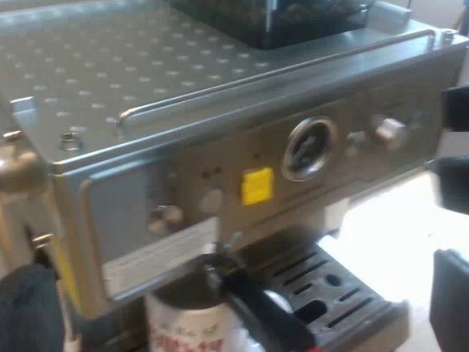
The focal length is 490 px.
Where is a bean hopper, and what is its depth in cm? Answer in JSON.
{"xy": [287, 0], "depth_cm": 31.2}
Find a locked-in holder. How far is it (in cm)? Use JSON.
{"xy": [259, 311], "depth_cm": 30.1}
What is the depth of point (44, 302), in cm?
11.4
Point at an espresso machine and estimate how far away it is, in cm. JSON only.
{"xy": [206, 158], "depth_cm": 25.0}
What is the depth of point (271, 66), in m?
0.296
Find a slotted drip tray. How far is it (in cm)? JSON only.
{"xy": [344, 295], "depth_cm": 49.6}
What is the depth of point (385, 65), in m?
0.302
